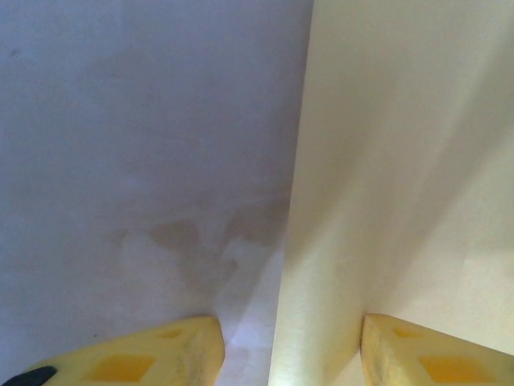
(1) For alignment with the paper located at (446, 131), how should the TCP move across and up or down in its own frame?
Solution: The sideways and vertical offset from the gripper's axis to the paper located at (446, 131) is 1.5 inches to the right and 1.8 inches up.
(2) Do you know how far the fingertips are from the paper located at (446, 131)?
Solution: The gap between the jaw tips and the paper located at (446, 131) is about 2.5 inches.
